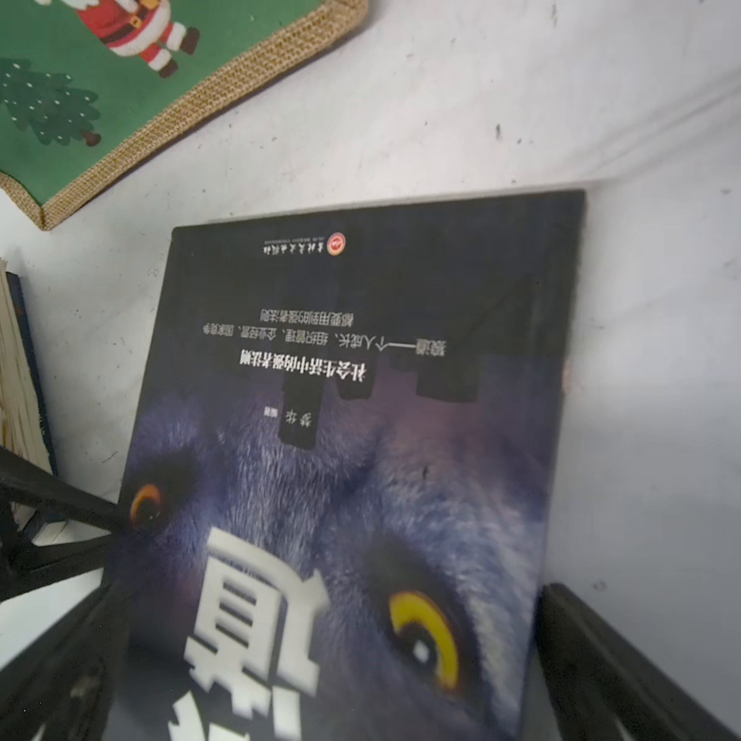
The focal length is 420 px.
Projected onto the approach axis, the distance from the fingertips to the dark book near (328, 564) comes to twenty-one millimetres.
